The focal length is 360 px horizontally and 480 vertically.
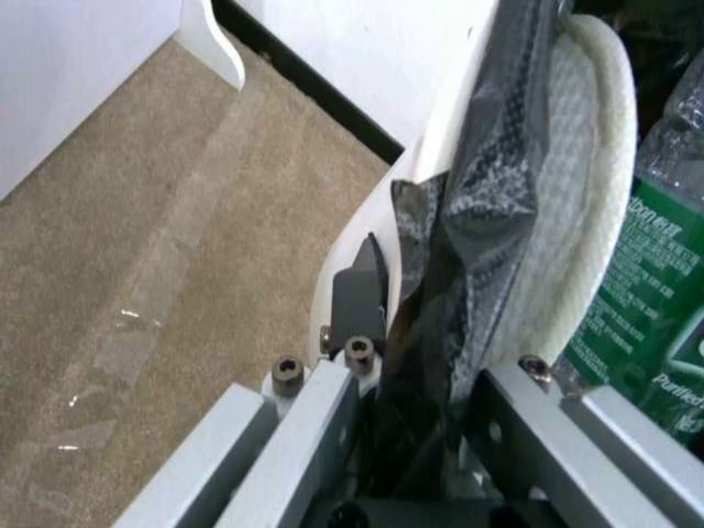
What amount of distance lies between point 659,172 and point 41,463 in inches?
19.92

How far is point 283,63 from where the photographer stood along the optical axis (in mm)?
778

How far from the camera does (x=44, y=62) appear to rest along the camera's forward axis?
38.4 centimetres

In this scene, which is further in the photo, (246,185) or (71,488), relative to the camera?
(246,185)

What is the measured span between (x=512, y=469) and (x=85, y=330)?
483mm

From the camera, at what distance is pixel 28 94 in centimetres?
38.1

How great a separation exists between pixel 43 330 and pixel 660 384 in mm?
526

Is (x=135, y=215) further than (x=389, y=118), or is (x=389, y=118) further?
(x=389, y=118)

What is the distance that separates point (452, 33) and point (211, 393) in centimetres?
63.2

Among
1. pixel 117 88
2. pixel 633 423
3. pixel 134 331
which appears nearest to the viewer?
pixel 633 423

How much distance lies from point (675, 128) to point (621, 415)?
0.309ft

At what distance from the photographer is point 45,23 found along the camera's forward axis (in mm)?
368

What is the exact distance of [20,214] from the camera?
1.383ft

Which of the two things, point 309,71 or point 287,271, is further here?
point 309,71

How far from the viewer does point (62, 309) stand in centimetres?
40.9

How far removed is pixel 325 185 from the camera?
0.729 meters

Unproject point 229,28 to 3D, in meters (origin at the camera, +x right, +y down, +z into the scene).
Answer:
(-0.259, -0.369, 0.750)

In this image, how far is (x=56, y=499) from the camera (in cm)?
34.9

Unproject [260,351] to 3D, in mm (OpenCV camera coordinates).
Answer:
(-132, 96, 518)

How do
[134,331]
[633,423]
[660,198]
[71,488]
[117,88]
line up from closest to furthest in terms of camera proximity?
1. [633,423]
2. [660,198]
3. [71,488]
4. [134,331]
5. [117,88]

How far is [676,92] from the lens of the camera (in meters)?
0.125

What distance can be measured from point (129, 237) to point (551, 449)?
536mm

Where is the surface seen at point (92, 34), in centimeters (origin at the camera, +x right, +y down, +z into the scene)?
(-32.3, -21.2, 44.1)
